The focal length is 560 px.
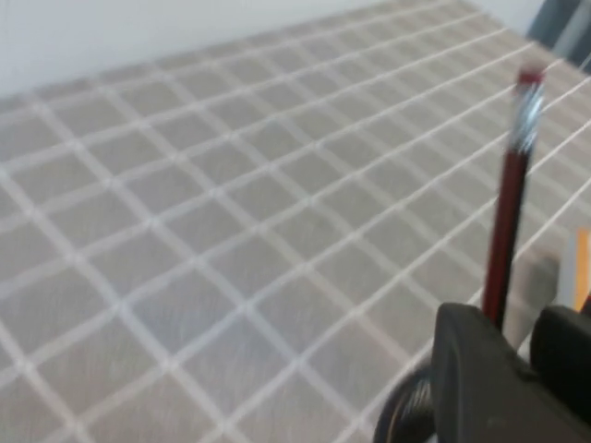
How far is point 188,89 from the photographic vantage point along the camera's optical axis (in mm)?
476

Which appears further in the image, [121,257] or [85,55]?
[85,55]

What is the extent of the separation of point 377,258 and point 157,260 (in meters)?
0.143

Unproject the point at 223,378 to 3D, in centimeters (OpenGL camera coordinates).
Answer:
(-3.3, -7.6, -28.4)

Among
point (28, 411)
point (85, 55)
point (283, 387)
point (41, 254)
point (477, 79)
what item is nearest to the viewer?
point (28, 411)

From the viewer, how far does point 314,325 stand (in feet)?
1.052

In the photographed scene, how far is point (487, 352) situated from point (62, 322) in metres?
0.250

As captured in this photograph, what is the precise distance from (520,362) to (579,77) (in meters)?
0.696

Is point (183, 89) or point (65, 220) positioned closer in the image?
point (65, 220)

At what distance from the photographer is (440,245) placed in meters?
0.396

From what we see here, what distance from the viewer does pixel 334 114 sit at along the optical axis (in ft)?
1.633

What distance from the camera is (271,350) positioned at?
301mm

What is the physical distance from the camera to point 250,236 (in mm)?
363

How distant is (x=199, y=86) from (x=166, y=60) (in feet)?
0.127

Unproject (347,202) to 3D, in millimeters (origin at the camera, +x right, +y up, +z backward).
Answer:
(43, 19, -410)

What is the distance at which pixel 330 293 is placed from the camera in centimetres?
34.1

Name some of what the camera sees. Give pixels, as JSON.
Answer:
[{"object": "pale grey pen", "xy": [569, 275]}, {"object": "red pencil", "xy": [509, 213]}]

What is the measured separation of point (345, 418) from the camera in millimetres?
280
